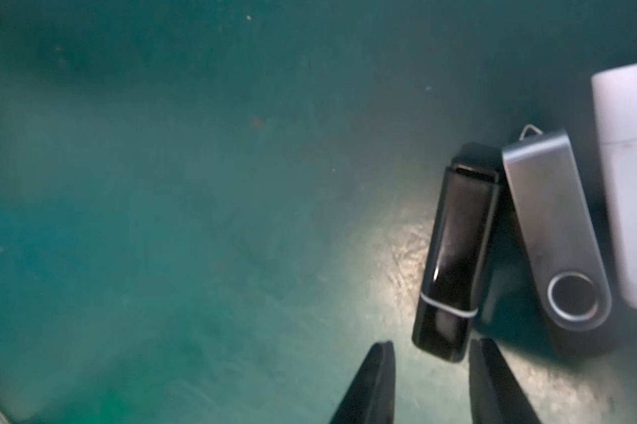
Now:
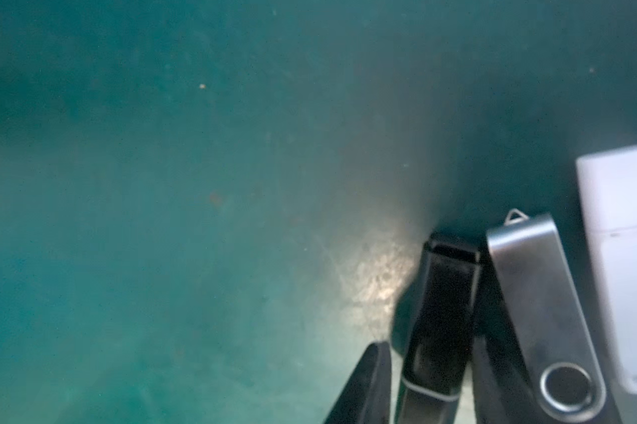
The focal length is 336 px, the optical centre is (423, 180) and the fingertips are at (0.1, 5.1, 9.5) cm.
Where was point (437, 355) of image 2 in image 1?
[453, 272]
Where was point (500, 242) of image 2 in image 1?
[514, 155]
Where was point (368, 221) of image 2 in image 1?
[393, 144]
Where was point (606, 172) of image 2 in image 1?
[621, 85]
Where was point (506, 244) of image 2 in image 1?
[519, 157]
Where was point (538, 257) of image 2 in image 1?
[549, 168]
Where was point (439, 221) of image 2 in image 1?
[461, 145]
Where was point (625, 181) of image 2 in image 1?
out of view
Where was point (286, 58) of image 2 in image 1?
out of view
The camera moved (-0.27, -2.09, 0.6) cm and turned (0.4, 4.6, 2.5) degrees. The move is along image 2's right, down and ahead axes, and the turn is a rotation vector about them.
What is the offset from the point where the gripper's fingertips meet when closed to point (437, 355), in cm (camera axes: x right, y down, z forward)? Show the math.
In image 1: (453, 272)
Lens distortion: small
Without the rotation = (453, 272) rotated by (-0.4, -4.6, -2.5) degrees = (430, 273)
Parallax in y = 273 - 355 = -82 px
Pixels from centre = 273 - 180 = 93 px
Depth = (focal length * move down - pixels from centre * move ahead) / parallax = (336 * (-2.09) - 93 * 0.6) / (-82) = (-702.24 - 55.8) / (-82) = -758.04 / (-82) = 9.2 cm
Right of the camera: about 0.4 cm
Down from the camera: about 4.5 cm
From the fingertips = (right, down, depth) - fingertips = (0.4, 4.5, 9.2) - (0.1, 5.1, 9.5) = (0.3, -0.6, -0.3) cm
Between the fingers? yes
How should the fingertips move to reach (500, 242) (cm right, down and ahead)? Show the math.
In image 1: (514, 155)
Lens distortion: small
Without the rotation = (514, 155) rotated by (-0.4, -4.6, -2.5) degrees = (484, 154)
Parallax in y = 154 - 242 = -88 px
Pixels from centre = 154 - 180 = -26 px
Depth = (focal length * move down - pixels from centre * move ahead) / parallax = (336 * (-2.09) - (-26) * 0.6) / (-88) = (-702.24 - (-15.6)) / (-88) = -686.64 / (-88) = 7.8 cm
Right of the camera = (x - centre x) * depth / focal length = (500 - 423) * 7.8 / 336 = 1.8 cm
Down from the camera = (y - centre y) * depth / focal length = (242 - 180) * 7.8 / 336 = 1.4 cm
From the fingertips = (right, down, depth) - fingertips = (1.8, 1.4, 7.8) - (0.1, 5.1, 9.5) = (1.7, -3.7, -1.7) cm
Between the fingers? no
